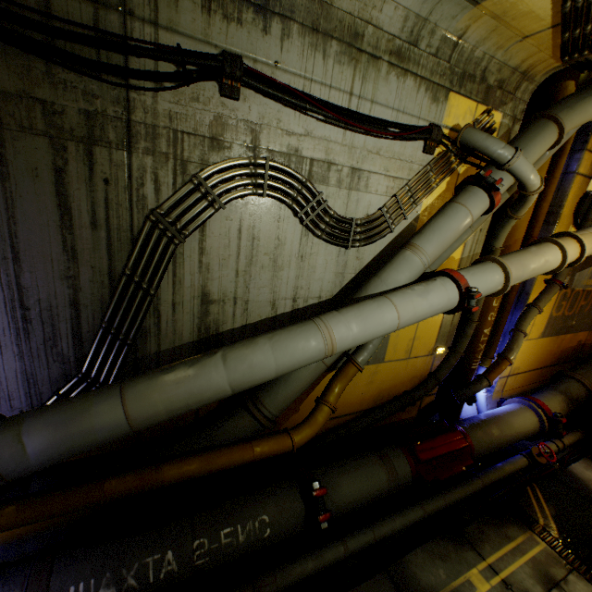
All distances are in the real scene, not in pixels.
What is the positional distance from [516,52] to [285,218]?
422 cm

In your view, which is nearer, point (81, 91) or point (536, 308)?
point (81, 91)

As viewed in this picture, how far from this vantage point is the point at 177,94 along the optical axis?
9.69ft

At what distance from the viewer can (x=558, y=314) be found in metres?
8.17

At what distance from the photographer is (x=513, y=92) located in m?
4.84

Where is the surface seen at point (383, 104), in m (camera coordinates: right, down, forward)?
(1.16, -2.55, 3.93)

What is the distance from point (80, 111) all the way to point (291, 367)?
3.13 m

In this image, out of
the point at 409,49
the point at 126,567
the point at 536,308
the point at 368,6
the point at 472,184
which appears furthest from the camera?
the point at 536,308

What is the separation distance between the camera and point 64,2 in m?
2.43

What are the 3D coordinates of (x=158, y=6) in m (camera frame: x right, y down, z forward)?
(-1.25, -2.63, 2.69)

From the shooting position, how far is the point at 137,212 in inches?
123

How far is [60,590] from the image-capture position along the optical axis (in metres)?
2.91

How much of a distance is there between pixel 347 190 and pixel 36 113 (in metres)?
3.35

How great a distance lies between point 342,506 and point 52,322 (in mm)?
4452

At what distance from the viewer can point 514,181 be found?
4.55m

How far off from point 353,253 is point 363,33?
268 centimetres

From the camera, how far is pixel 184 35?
9.29 feet

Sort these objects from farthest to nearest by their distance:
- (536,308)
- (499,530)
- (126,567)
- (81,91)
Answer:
(536,308)
(499,530)
(126,567)
(81,91)

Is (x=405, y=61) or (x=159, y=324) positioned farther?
(x=405, y=61)

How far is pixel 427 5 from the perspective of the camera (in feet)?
11.7

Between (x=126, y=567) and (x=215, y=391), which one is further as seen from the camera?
(x=126, y=567)

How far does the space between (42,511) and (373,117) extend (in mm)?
5448

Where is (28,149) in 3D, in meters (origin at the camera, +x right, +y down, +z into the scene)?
(-2.37, -1.30, 2.62)
